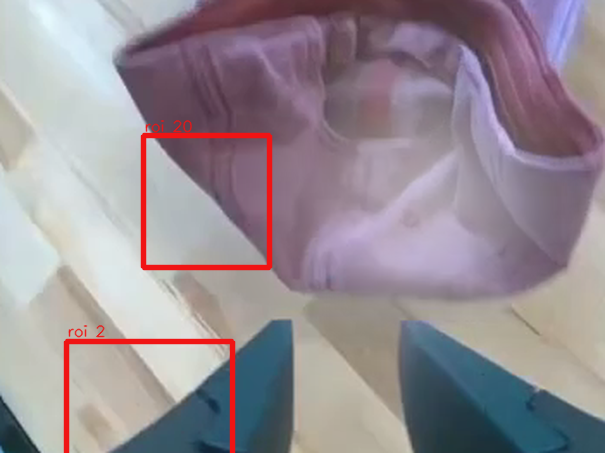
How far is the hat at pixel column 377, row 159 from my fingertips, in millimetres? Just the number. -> 159
